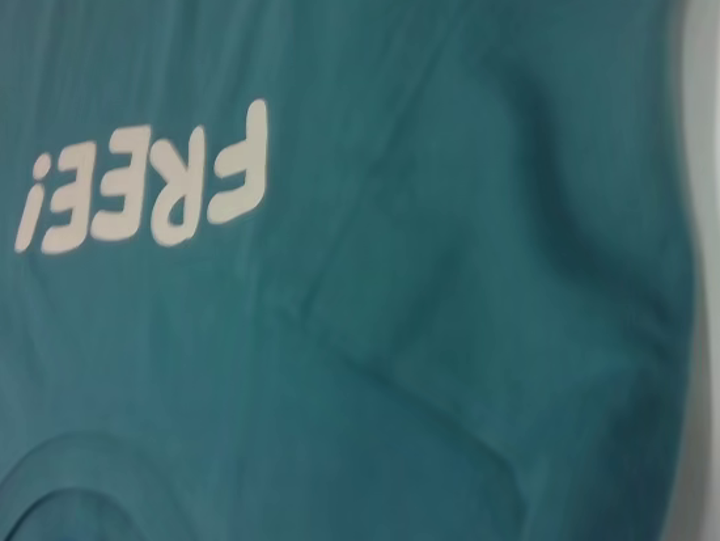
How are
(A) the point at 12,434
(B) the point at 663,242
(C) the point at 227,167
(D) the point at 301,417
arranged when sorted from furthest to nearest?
(A) the point at 12,434
(C) the point at 227,167
(D) the point at 301,417
(B) the point at 663,242

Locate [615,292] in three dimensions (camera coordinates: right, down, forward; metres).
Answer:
(0.070, 0.006, 0.215)

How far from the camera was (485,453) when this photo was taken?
9.04 inches

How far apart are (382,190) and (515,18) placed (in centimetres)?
7.0

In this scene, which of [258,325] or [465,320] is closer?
[465,320]

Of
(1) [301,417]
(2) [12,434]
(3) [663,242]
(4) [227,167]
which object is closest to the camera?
(3) [663,242]

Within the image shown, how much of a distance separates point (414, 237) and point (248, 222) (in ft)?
0.27

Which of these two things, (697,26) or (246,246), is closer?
(697,26)

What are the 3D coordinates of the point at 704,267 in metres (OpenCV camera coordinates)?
(0.090, -0.001, 0.207)

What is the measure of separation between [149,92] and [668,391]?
0.27 meters

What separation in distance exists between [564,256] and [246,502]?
0.14 metres

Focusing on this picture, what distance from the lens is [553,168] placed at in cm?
23.4

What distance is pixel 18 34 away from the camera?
0.46m

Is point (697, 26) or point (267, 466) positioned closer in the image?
point (697, 26)

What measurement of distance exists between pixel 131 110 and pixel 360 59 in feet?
0.45

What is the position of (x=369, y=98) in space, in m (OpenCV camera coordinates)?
(0.004, -0.062, 0.286)

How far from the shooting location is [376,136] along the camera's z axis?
280 millimetres

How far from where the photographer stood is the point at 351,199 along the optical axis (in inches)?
11.07

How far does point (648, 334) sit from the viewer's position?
0.684 feet

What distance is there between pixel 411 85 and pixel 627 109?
79mm

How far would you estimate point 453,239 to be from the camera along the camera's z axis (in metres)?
0.25

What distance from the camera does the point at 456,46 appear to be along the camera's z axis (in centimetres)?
26.6

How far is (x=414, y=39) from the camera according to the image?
0.913 feet
